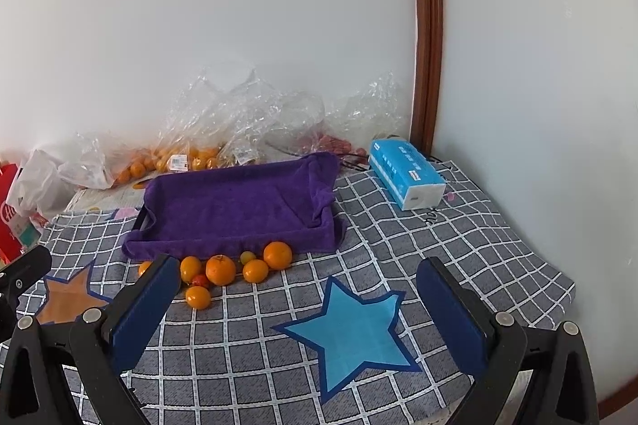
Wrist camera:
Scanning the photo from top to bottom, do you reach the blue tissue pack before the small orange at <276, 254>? Yes.
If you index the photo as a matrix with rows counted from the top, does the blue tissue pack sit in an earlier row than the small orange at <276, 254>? Yes.
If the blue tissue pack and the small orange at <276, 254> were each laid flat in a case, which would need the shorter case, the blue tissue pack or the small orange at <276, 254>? The small orange.
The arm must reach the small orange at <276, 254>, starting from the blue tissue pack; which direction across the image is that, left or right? Left.
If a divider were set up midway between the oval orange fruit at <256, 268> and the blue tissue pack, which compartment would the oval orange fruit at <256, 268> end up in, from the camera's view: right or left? Left.
